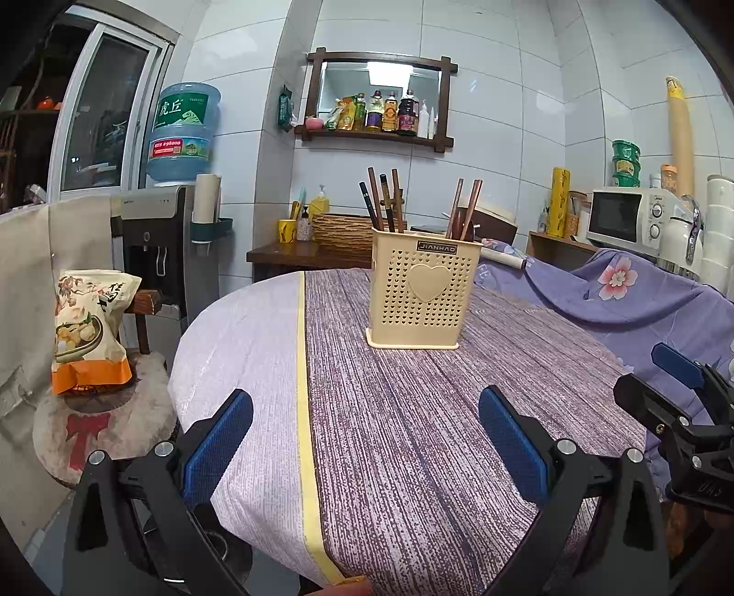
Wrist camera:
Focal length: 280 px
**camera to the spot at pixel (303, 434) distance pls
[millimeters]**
216

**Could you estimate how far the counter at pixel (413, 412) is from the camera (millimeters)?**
254

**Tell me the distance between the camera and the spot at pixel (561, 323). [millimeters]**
532

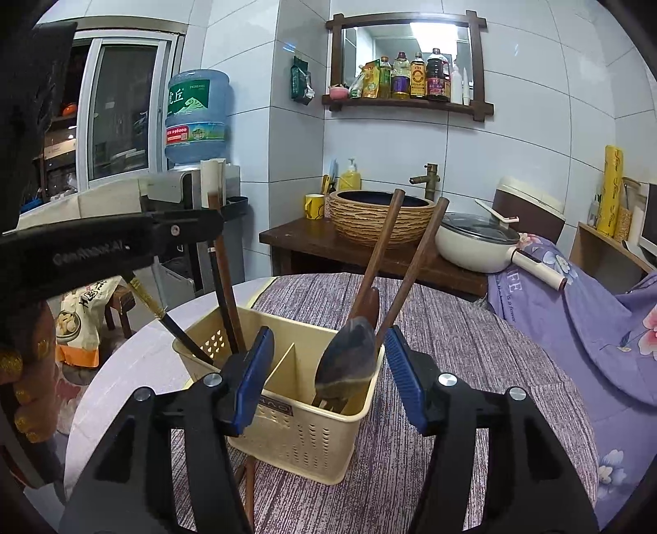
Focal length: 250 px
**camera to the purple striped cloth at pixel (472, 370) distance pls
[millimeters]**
314

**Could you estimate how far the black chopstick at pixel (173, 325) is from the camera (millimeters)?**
140

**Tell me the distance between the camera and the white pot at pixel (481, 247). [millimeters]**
576

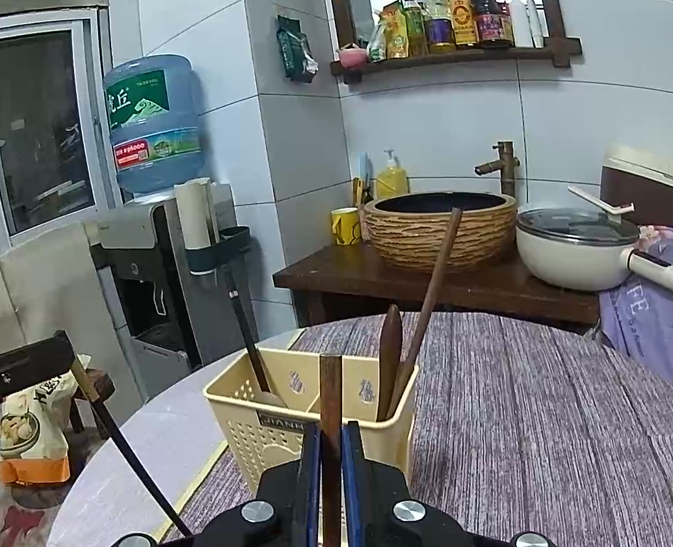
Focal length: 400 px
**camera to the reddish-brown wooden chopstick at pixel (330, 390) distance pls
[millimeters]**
117

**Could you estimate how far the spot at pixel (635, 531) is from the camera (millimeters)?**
216

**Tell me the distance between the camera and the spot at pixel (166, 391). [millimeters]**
546

